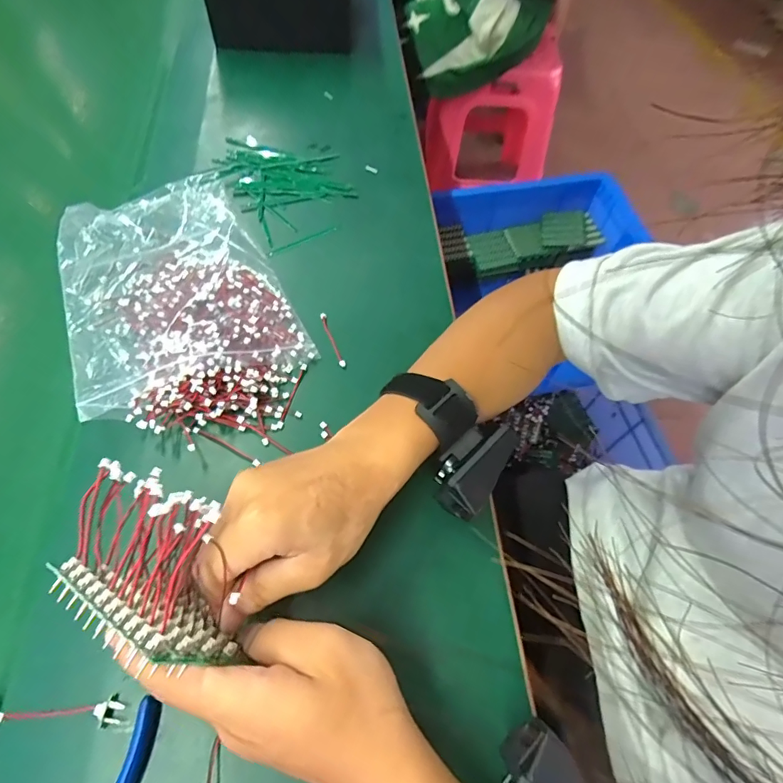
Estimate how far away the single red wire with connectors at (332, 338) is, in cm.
38.8
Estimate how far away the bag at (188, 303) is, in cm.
39.1
